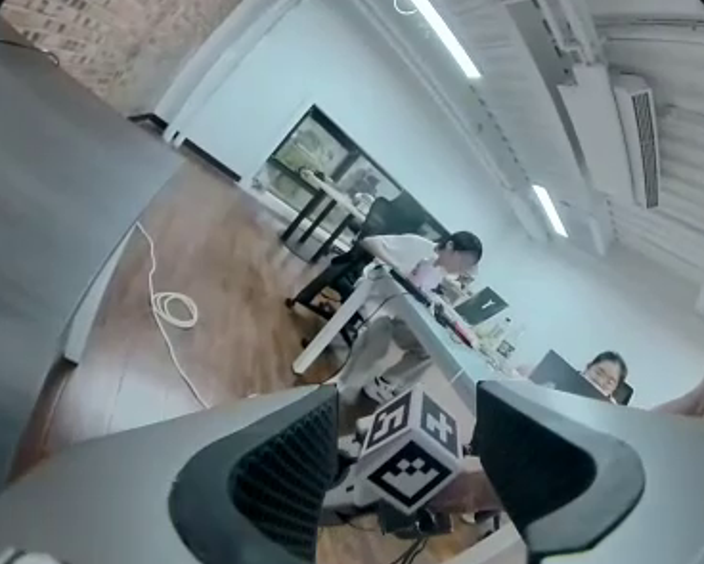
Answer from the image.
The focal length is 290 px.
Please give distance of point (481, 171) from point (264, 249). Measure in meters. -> 3.220
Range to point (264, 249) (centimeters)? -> 254.2
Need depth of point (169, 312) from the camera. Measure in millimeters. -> 1266
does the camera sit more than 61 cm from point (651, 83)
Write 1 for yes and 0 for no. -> 1
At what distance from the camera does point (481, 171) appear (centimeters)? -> 376.7
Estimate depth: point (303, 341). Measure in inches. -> 74.2
